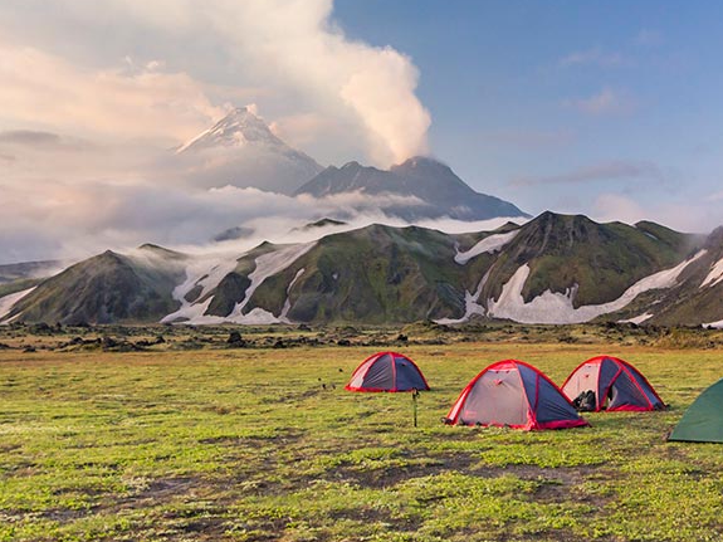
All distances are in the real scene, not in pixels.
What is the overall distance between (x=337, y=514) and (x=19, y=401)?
1146 inches

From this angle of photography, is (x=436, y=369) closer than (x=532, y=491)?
No

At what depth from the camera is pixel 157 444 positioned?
994 inches

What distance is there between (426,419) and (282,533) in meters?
15.9

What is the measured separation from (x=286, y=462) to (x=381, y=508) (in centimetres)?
613

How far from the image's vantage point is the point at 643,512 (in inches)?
623

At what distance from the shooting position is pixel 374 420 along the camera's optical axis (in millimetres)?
30054

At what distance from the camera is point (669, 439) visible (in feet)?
78.2

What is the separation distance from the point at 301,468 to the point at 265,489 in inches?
96.8

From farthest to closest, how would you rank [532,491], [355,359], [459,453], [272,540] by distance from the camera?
1. [355,359]
2. [459,453]
3. [532,491]
4. [272,540]

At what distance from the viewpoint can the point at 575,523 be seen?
1510cm

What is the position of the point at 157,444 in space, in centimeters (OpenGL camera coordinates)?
(-706, -601, -2524)

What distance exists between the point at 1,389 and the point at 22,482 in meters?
29.4

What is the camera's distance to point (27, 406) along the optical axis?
3673 cm

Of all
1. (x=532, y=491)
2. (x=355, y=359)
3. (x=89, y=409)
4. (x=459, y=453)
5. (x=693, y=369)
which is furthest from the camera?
(x=355, y=359)

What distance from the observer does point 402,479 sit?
19.4 m

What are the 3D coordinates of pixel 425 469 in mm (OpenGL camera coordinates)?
(1855, -5672, -20590)

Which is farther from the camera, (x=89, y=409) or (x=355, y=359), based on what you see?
(x=355, y=359)

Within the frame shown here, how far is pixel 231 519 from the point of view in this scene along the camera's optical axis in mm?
15991

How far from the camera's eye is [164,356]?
80720mm

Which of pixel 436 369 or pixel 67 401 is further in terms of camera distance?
pixel 436 369

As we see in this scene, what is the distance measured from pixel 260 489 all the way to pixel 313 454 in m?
4.57

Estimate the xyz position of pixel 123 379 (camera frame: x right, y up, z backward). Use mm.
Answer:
(-17179, -7782, -52313)
